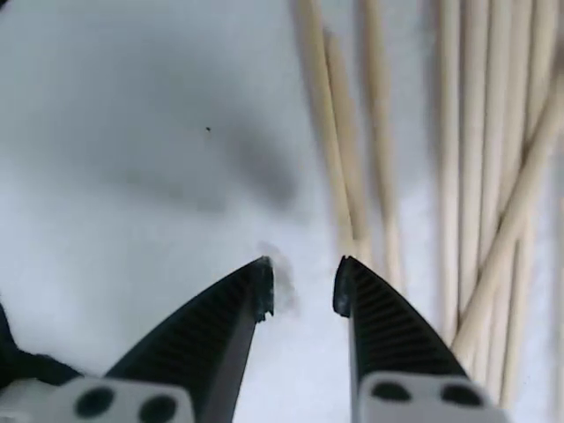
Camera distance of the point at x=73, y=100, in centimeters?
Depth: 14.8 cm.
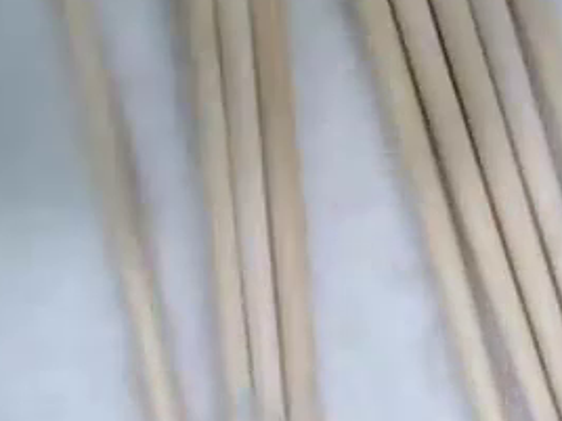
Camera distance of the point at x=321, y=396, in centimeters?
Depth: 20.1 cm.
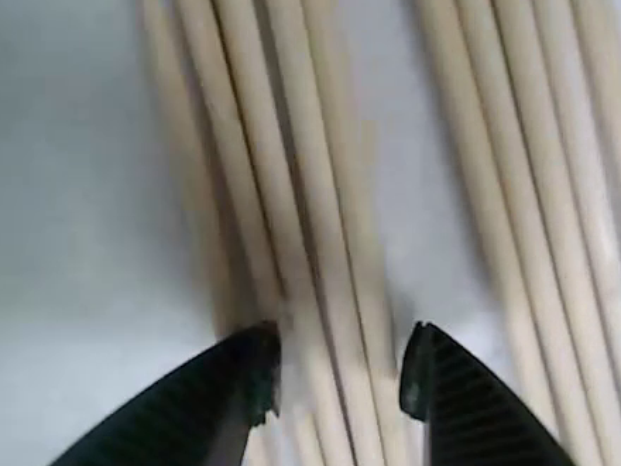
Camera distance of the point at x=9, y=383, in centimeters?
Depth: 15.7 cm.
